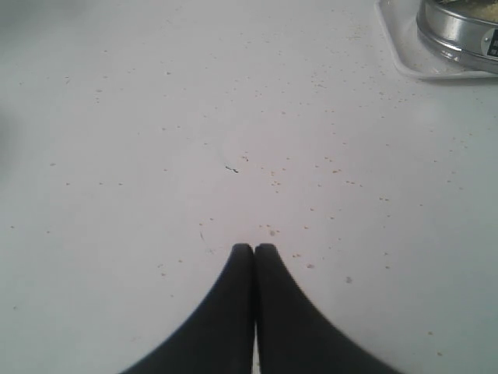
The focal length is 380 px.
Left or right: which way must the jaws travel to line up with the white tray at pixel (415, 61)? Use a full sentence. Relative to my fingers, the white tray is on my right.
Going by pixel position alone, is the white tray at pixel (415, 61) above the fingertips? Yes.
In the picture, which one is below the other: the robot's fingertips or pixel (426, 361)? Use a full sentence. Pixel (426, 361) appears below the robot's fingertips in the picture.
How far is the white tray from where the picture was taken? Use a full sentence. From the lens, the white tray is about 41.1 centimeters away.
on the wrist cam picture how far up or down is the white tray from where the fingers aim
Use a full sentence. The up/down offset of the white tray from the tool axis, in the end effector's frame, is 3.5 centimeters up.
